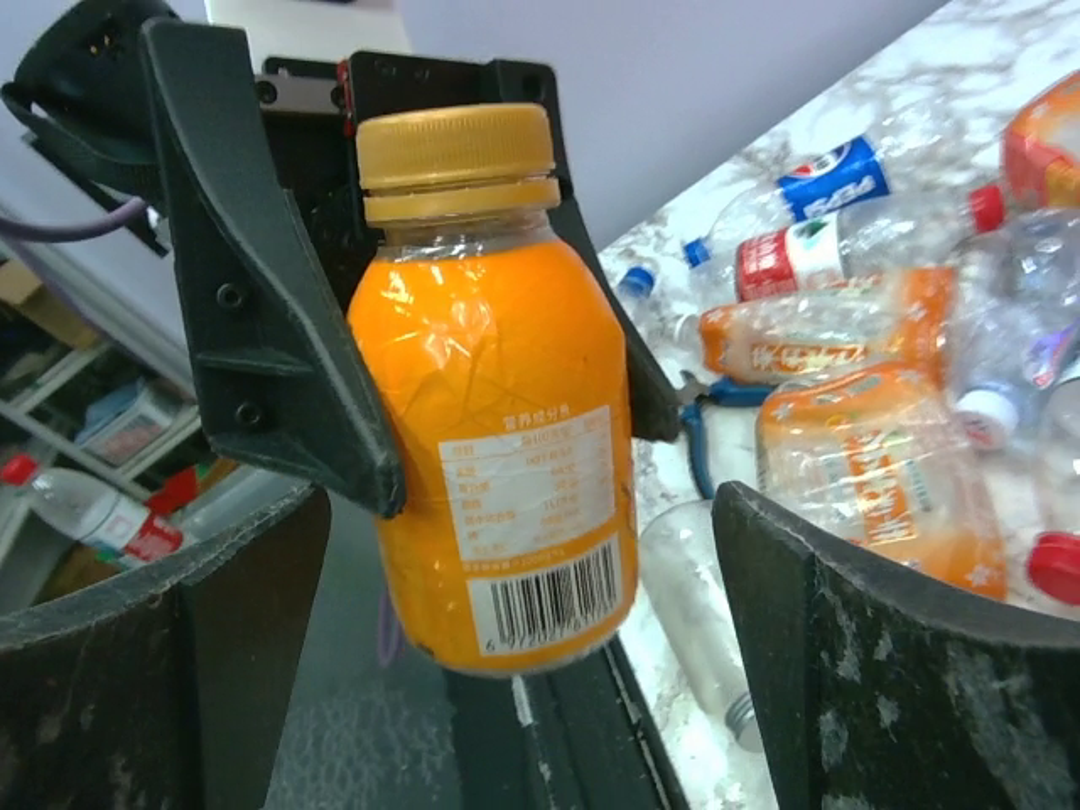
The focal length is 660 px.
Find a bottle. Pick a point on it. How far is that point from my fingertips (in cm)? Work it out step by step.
Where the fingertips would meet: at (519, 496), depth ≈ 14.9 cm
Bottle: at (490, 336), depth ≈ 12.0 cm
Forward = object depth - fingertip depth = 12.0 - 14.9 = -2.9 cm
Right of the fingertips ≈ -0.4 cm
Down from the fingertips ≈ -3.3 cm
Total distance = √(forward² + right² + down²) = √((-2.9)² + (-0.4)² + (-3.3)²) = 4.4 cm
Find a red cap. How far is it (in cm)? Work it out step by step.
Position in the image: (988, 201)
Opposite edges: (983, 188), (994, 229)
Span in pixels = √((994 - 983)² + (229 - 188)²) = 42 px
Physical span ≈ 3.0 cm
Distance = focal length × physical span / span in pixels = 660 × 3.0 / 42 = 47.1 cm
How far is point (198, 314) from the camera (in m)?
0.159
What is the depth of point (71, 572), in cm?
228.8
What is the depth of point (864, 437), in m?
0.363
